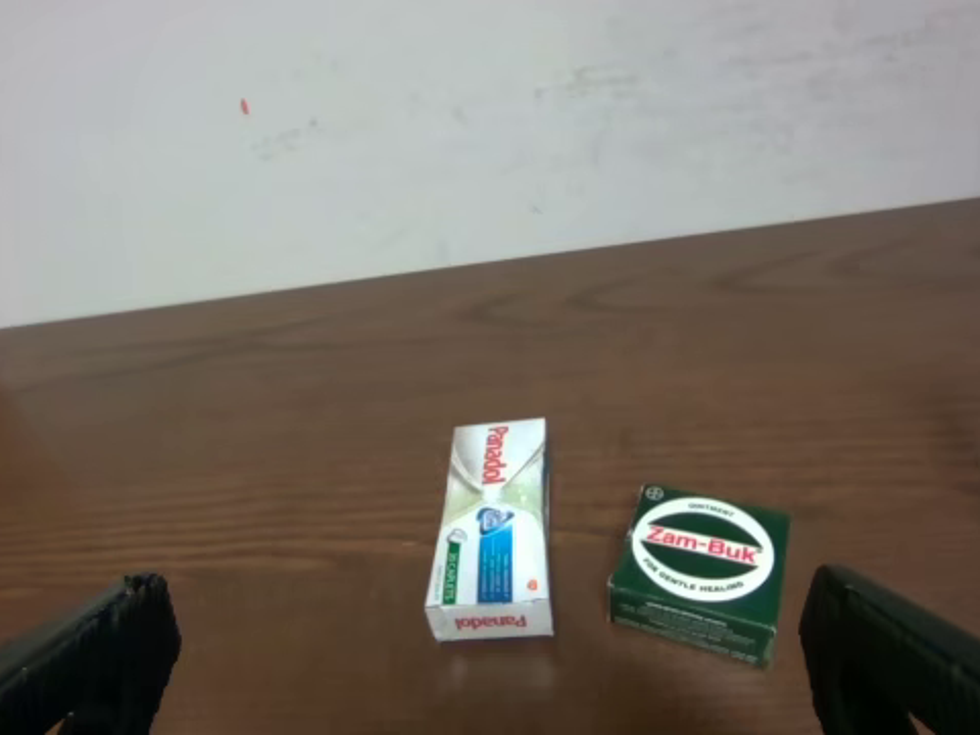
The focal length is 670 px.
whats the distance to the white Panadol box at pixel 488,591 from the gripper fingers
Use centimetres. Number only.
18.2
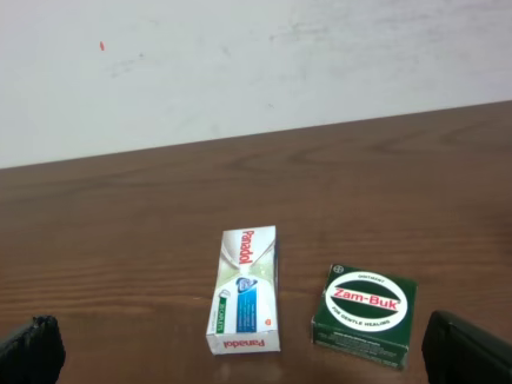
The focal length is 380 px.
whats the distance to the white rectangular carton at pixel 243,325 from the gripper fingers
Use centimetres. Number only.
18.2
